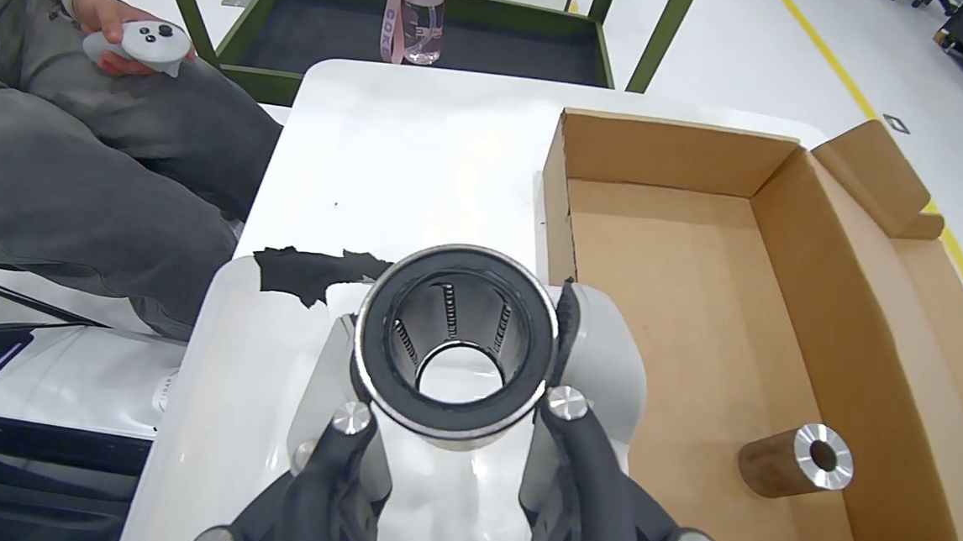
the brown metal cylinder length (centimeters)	6.4
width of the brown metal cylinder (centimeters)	3.8
